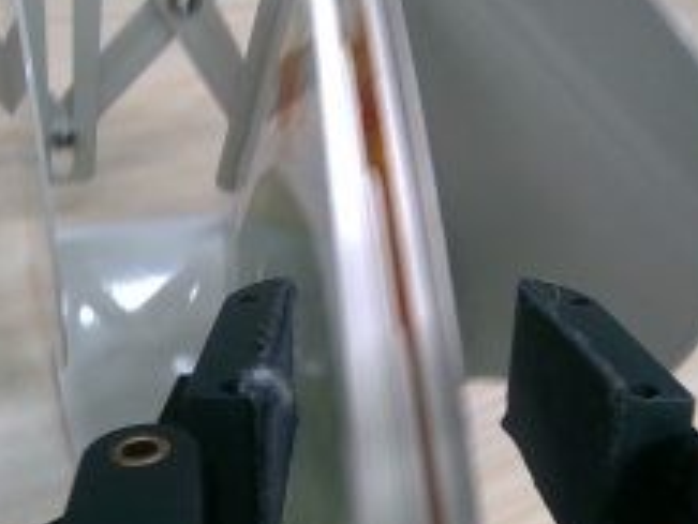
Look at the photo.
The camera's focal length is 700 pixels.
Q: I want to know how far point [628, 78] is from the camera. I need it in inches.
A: 5.1
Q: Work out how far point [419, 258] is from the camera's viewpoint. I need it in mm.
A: 123
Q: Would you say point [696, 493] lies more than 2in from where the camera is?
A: Yes.
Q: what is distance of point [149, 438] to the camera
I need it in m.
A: 0.068
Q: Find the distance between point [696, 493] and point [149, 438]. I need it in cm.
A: 5.4
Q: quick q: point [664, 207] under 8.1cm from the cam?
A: No.
